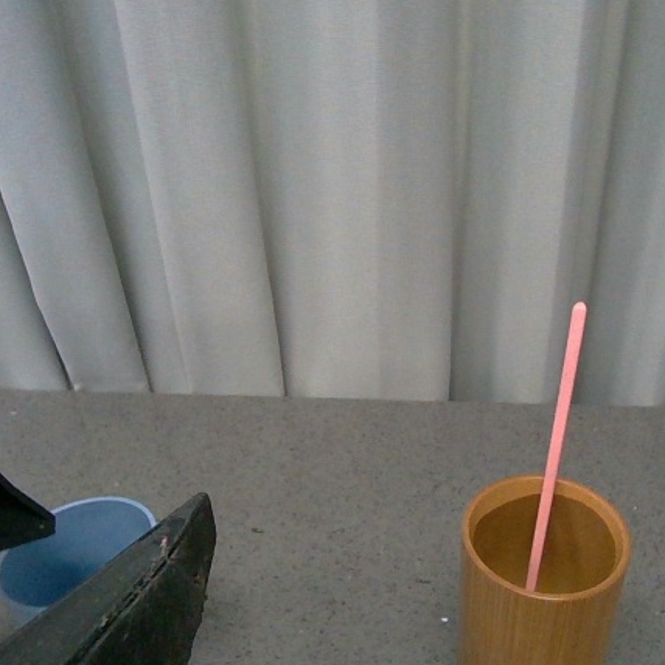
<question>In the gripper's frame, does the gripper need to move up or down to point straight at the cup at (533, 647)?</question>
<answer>You'd move down.</answer>
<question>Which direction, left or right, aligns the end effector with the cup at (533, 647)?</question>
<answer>Easy: right.</answer>
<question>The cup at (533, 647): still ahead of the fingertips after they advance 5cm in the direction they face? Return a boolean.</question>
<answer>true</answer>
